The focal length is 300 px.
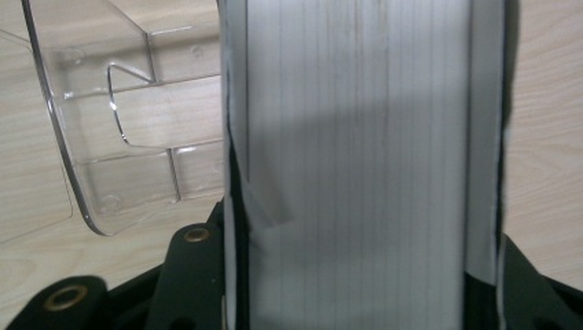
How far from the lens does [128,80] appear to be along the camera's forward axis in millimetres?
250

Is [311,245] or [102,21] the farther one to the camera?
[102,21]

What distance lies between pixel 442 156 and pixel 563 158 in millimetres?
306

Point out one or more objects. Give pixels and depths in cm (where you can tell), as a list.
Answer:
- clear acrylic file holder [103, 138]
- pale page block [358, 165]: 6.5 cm

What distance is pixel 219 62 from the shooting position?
0.253 meters

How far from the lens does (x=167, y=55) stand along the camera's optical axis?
0.250m

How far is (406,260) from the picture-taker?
6.6cm

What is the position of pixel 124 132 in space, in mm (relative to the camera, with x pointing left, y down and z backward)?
(143, -28, -254)

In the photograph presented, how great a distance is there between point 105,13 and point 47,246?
206 millimetres

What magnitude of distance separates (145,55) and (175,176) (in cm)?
10.5

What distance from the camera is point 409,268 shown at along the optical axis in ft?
0.218

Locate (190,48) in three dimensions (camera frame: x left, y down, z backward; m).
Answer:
(0.085, -0.098, -0.250)

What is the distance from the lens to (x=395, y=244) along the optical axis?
0.066m

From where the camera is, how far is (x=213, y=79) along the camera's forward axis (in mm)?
254

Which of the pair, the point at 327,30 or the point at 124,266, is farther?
the point at 124,266

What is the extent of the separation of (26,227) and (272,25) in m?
0.308

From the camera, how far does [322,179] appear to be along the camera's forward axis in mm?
65

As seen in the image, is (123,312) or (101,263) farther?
(101,263)
